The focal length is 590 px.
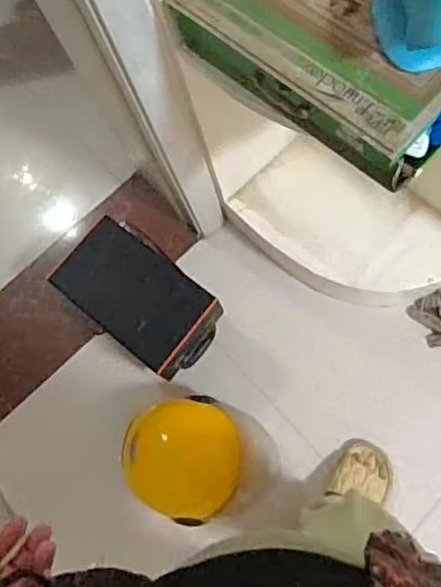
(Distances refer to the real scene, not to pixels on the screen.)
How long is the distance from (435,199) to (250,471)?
2.328ft

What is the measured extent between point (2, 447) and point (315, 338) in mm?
749

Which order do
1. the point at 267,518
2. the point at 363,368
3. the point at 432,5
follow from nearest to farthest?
the point at 432,5
the point at 267,518
the point at 363,368

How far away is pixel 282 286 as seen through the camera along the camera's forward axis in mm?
1433

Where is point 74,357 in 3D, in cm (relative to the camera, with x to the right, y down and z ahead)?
(-34.0, 14.2, 141.8)

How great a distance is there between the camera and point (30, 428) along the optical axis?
1410mm

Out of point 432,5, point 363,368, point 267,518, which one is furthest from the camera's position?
point 363,368

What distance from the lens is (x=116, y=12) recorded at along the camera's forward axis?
0.747 m

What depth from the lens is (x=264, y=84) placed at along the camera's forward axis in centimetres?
77.8

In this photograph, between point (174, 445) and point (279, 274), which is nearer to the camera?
point (174, 445)

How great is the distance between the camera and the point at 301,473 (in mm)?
1329

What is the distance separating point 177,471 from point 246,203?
58.2cm

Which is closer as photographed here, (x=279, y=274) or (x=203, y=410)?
(x=203, y=410)

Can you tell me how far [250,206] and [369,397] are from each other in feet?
1.607

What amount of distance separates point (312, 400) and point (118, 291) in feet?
1.612

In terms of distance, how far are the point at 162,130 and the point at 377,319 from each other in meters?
0.675

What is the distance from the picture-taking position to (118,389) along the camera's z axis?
137.8cm

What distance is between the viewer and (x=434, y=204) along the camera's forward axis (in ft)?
4.411

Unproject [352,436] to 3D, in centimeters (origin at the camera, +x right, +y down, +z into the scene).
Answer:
(27.9, 29.4, 133.4)

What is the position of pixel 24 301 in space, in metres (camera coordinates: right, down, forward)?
(-0.487, 0.015, 1.488)

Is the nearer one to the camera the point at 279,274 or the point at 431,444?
the point at 431,444

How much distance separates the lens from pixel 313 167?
1.298 m

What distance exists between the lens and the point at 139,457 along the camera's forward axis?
121.2cm
